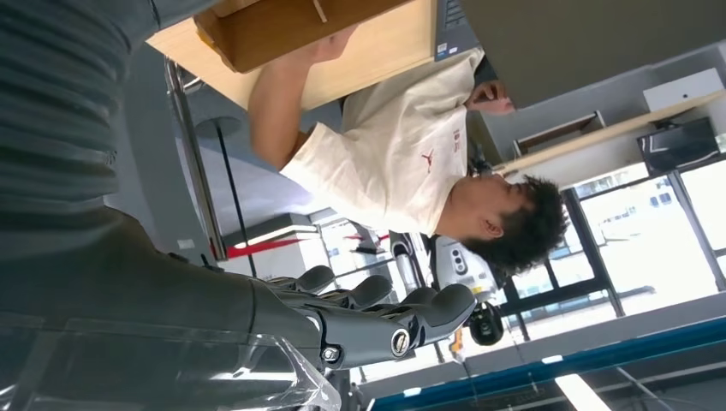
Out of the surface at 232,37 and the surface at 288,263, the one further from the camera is the surface at 288,263.
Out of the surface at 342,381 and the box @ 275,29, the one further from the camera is the surface at 342,381.
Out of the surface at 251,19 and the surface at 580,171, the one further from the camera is the surface at 580,171.
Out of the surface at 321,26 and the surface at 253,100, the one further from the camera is the surface at 253,100.
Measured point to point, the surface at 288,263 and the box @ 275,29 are 203.2 inches apart.
